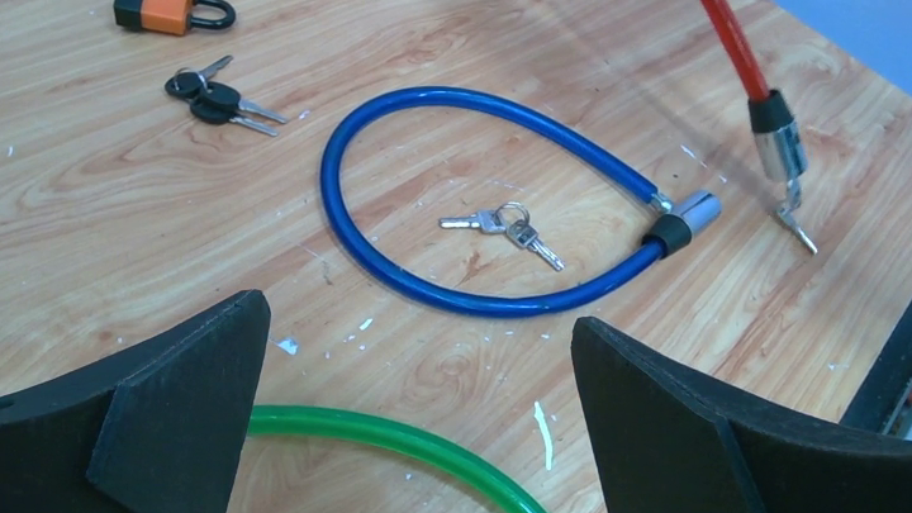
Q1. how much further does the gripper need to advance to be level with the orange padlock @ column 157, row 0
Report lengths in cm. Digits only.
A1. 27.3

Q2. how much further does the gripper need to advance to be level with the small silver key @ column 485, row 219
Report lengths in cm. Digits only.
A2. 15.3

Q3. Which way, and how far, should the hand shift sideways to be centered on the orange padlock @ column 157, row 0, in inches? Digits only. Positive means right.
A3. -6.8

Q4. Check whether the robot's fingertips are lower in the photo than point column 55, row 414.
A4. no

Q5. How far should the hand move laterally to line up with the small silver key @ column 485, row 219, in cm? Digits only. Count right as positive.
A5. 4.1

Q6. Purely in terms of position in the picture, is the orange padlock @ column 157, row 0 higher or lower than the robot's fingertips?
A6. higher

